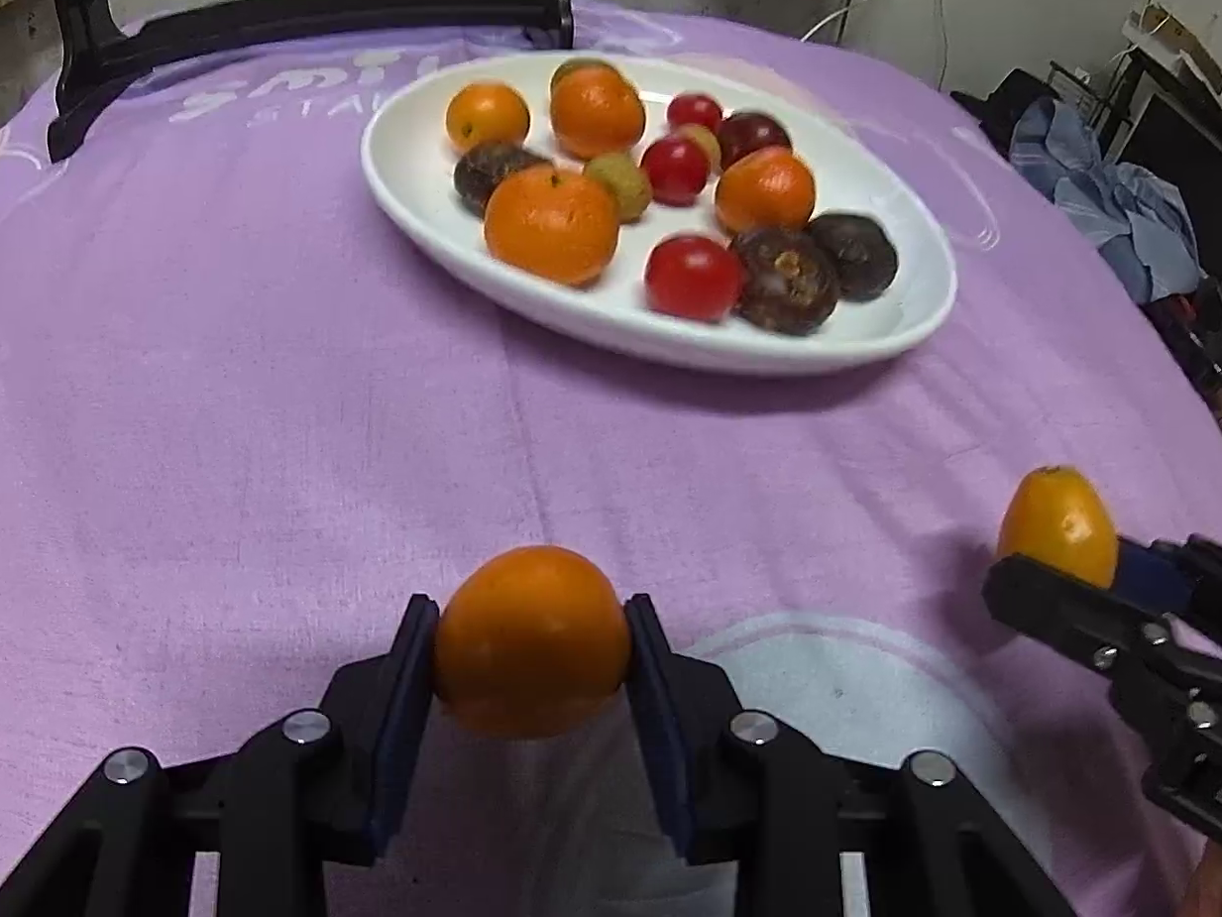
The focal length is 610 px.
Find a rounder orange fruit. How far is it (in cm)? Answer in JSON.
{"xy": [533, 635], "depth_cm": 9.9}
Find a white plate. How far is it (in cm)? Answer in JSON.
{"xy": [406, 153], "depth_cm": 22.5}
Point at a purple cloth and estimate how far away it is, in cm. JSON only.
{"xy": [148, 430], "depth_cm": 15.9}
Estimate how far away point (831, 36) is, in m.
0.821
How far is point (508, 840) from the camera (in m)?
0.112
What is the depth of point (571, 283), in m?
0.191
